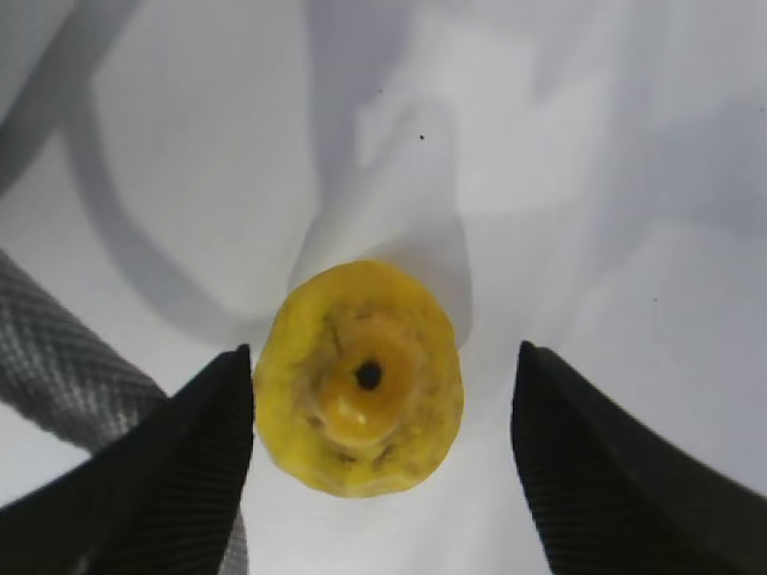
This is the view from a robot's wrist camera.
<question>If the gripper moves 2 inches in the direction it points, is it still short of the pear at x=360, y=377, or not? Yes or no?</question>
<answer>no</answer>
